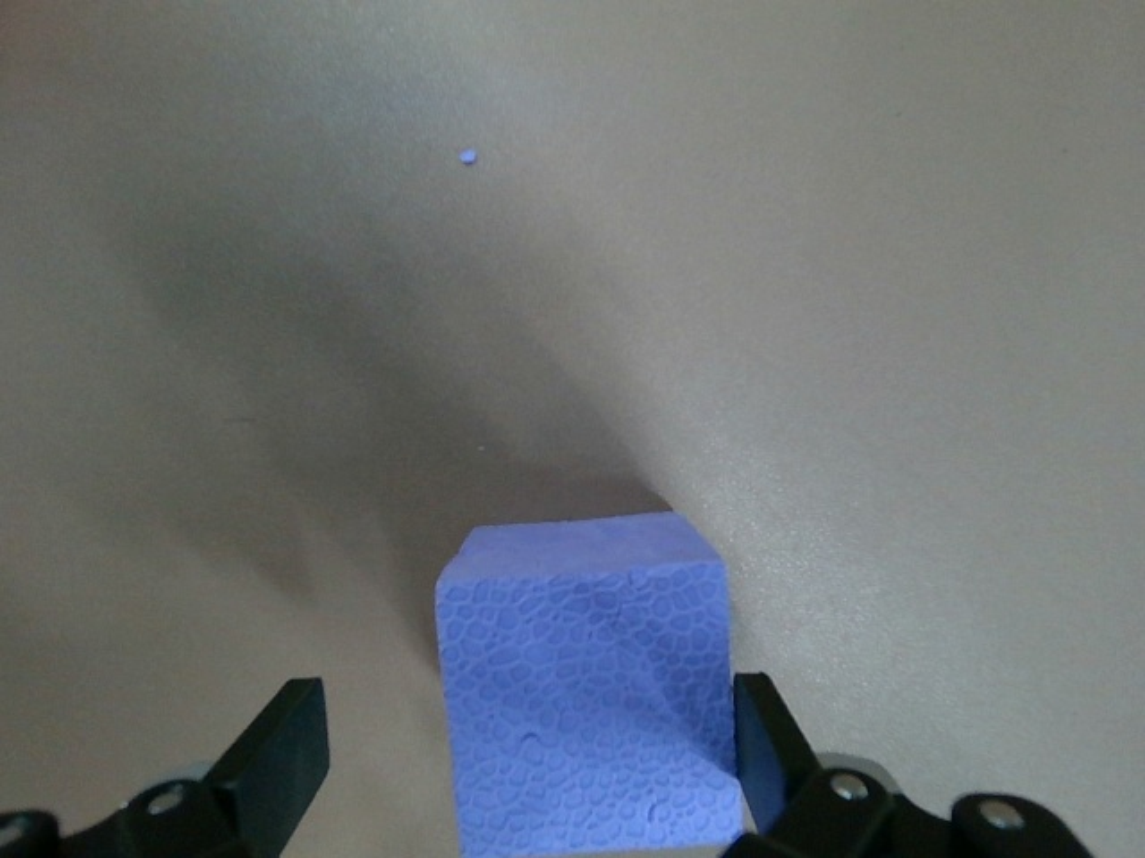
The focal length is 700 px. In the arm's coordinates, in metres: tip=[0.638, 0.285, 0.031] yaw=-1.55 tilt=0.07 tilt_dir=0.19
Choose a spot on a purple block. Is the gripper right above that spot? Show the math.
Purple block: pixel (585, 665)
Where the gripper would land: (531, 683)
Error right in the picture ≈ 0.013 m
Error up in the picture ≈ 0.013 m
Picture right, in the arm's axes = (cos(yaw), sin(yaw)) = (cos(-1.55), sin(-1.55)) = (0.021, -1.000)
Picture up, in the arm's axes = (-sin(yaw), cos(yaw)) = (1.000, 0.021)
Move = error right * picture right + error up * picture up = 0.013 * (0.021, -1.000) + 0.013 * (1.000, 0.021) = (0.013, -0.013) m
Target = tip + move = (0.638, 0.285) + (0.013, -0.013) = (0.651, 0.272) m
Distance to move = sqrt(0.013^2 + (-0.013)^2) = 0.018 m
Lined up (within 0.02 m)? 0.018 < 0.02, so yes
